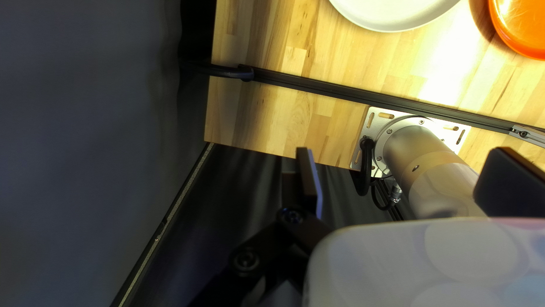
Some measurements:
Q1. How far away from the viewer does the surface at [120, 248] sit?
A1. 566 mm

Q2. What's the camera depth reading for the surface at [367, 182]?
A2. 558 mm

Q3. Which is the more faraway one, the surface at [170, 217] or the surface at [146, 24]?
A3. the surface at [170, 217]

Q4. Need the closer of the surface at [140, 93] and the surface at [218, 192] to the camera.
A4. the surface at [140, 93]

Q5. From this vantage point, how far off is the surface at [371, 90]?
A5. 521 mm

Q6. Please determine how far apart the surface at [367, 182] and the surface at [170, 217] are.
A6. 505 mm

